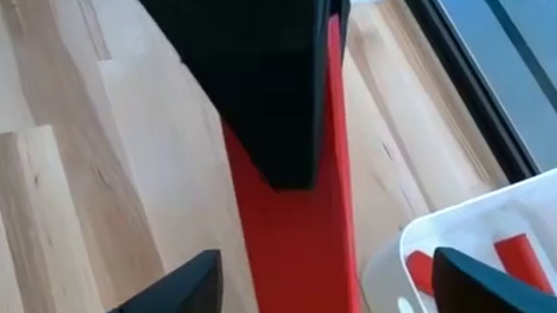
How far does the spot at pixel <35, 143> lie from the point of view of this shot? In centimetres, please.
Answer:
33.0 centimetres.
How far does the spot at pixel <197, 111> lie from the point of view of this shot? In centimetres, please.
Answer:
37.5 centimetres.
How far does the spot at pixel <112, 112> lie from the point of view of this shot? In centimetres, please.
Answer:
35.6 centimetres.
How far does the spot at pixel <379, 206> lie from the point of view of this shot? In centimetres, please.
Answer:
37.9 centimetres.
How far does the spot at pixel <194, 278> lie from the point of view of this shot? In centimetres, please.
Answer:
8.7 centimetres.
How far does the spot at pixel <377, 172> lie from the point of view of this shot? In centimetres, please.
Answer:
39.4 centimetres.
